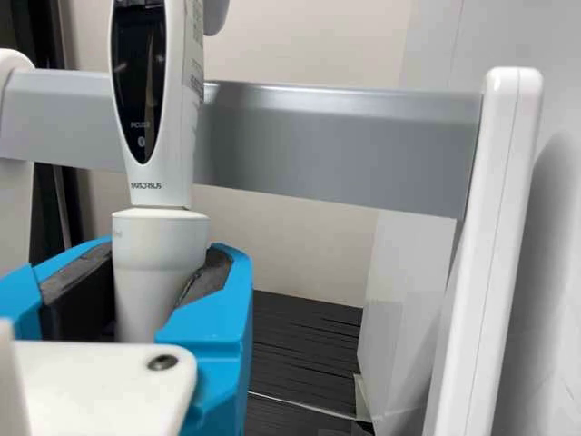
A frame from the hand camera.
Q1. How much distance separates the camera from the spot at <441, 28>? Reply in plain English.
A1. The camera is separated from the spot at <441, 28> by 32 cm.

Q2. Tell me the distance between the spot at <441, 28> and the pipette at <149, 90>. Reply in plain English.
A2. Straight-line distance, the spot at <441, 28> to the pipette at <149, 90>: 29 cm.

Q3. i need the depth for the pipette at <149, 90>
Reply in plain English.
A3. The camera is separated from the pipette at <149, 90> by 11 cm.

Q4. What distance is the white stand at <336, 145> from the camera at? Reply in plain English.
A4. The white stand at <336, 145> is at a depth of 17 cm.

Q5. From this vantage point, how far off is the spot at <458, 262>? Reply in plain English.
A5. Seen from the camera, the spot at <458, 262> lies at a depth of 16 cm.

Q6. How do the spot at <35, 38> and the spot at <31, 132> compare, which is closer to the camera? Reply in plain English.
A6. Weighing the spot at <35, 38> against the spot at <31, 132> for camera distance, the nearer is the spot at <31, 132>.

